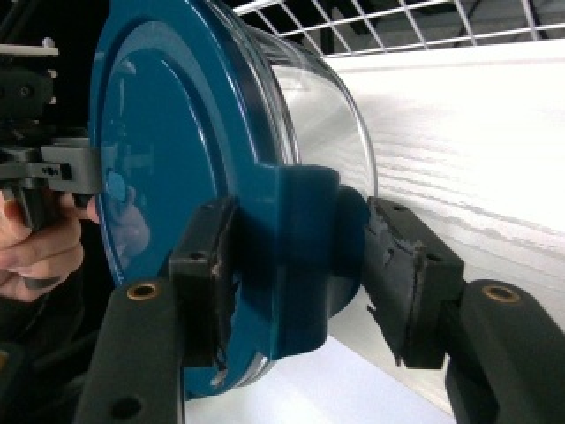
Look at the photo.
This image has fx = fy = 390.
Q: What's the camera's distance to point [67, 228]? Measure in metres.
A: 0.263
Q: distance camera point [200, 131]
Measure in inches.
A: 4.3
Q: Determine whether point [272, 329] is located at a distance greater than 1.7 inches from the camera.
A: Yes
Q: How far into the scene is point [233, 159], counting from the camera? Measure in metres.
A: 0.098
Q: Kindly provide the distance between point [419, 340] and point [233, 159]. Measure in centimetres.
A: 5.9
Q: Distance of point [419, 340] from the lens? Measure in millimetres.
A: 77
